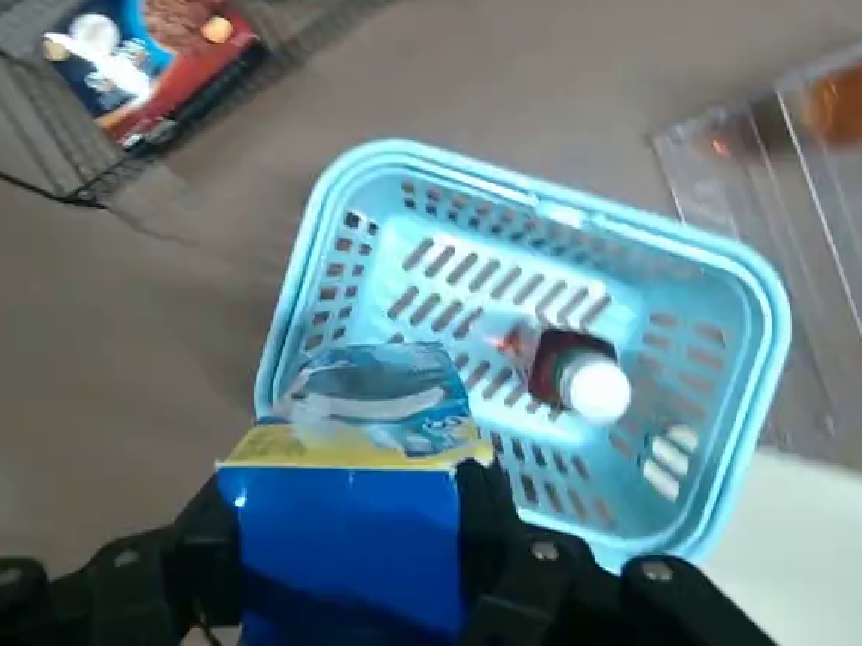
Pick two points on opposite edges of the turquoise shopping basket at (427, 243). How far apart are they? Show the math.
True size ~ 32.0 cm
Edges: (287, 274), (757, 434)
Apparent size = sqrt((757 - 287)**2 + (434 - 274)**2) = 496 px
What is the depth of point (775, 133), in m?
0.536
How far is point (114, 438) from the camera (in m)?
0.588
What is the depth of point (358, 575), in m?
0.116
